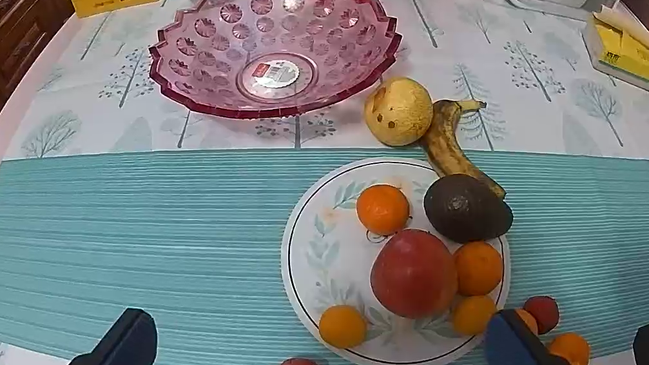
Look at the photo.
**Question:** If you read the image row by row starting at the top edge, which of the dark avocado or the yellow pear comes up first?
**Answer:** the yellow pear

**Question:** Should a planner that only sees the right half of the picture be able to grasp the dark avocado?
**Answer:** yes

